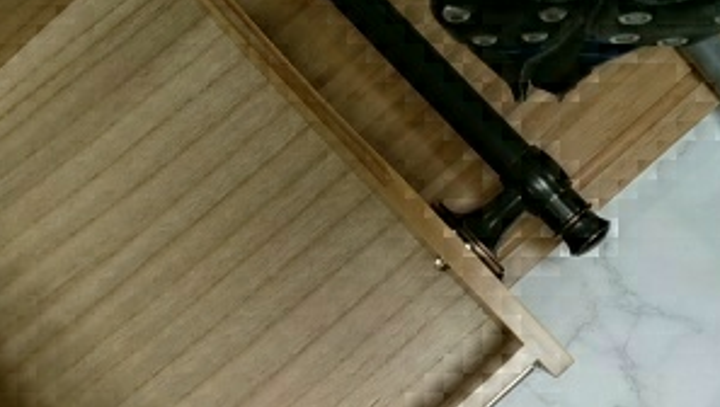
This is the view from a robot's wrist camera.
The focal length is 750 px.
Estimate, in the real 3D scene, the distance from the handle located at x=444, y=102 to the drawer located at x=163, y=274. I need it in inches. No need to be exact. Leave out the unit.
8
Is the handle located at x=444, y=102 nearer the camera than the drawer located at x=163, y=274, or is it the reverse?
handle
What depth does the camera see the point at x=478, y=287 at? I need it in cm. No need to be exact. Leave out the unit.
34
